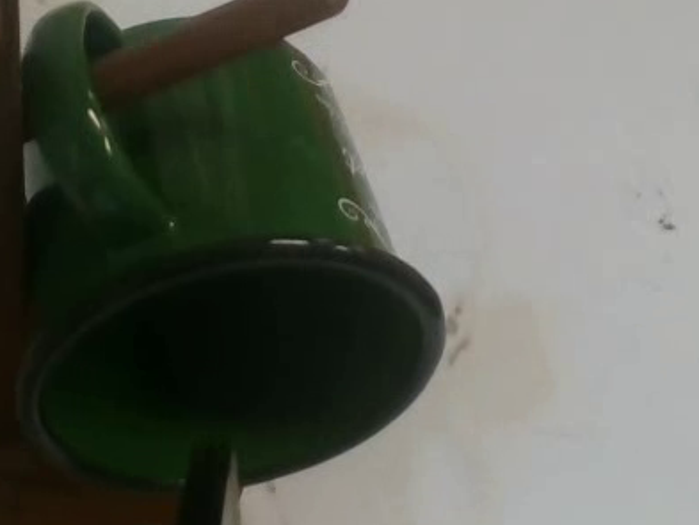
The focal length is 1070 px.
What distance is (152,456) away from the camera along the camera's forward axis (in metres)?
0.25

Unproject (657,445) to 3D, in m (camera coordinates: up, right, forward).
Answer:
(-0.059, 0.098, 0.353)

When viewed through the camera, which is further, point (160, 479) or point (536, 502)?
point (536, 502)

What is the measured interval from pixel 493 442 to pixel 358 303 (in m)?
0.12

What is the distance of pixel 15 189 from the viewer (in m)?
0.20

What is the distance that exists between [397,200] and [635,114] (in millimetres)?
111

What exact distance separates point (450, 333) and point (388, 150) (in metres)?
0.08

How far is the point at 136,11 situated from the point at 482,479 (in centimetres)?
21.2

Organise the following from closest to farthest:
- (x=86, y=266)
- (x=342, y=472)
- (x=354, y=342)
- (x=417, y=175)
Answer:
(x=86, y=266) → (x=354, y=342) → (x=342, y=472) → (x=417, y=175)

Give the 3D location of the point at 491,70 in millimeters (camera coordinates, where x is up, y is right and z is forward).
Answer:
(75, 55, 426)

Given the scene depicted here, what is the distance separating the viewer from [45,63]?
7.58 inches

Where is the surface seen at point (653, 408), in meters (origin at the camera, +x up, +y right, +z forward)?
(-0.048, 0.099, 0.360)

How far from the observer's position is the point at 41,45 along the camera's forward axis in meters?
0.20

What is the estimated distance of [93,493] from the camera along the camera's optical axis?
0.29m

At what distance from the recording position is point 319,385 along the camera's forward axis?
0.829ft

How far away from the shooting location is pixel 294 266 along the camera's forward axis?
200 mm

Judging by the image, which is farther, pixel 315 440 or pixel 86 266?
pixel 315 440

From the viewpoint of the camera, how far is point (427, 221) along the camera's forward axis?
380 mm

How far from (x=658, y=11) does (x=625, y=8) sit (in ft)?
0.05

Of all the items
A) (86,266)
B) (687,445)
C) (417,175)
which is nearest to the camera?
(86,266)

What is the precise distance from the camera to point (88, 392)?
9.51 inches

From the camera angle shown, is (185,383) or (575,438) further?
(575,438)

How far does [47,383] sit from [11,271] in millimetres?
26
